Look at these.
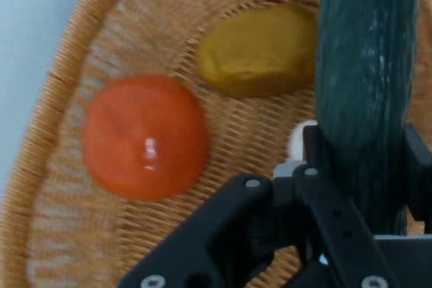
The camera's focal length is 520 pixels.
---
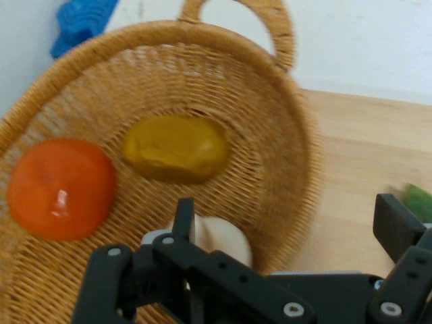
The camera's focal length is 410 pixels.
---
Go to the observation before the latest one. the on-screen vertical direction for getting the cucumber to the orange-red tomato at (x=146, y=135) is down
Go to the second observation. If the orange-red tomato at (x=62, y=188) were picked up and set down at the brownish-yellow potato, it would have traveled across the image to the right.
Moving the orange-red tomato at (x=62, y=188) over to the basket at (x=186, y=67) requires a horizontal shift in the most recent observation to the right.
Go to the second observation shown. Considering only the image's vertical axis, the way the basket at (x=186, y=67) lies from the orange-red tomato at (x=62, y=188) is up.
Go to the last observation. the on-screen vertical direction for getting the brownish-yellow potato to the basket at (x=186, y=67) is up
